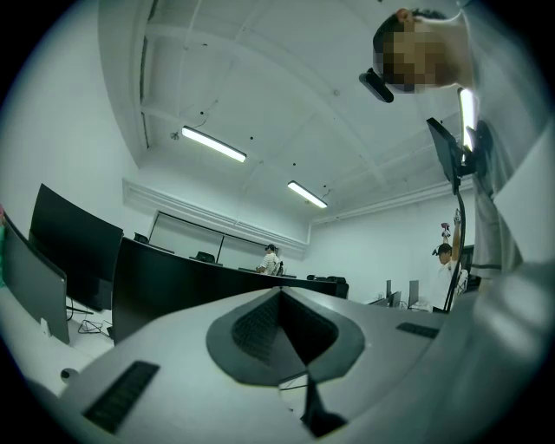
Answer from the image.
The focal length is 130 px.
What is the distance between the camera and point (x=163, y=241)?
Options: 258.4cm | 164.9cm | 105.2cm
258.4cm
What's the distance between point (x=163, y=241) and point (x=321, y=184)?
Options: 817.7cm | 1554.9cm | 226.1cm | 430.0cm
430.0cm
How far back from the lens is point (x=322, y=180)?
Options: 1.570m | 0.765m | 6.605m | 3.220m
3.220m
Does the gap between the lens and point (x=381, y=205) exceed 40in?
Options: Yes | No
Yes
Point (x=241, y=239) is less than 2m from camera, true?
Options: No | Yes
No
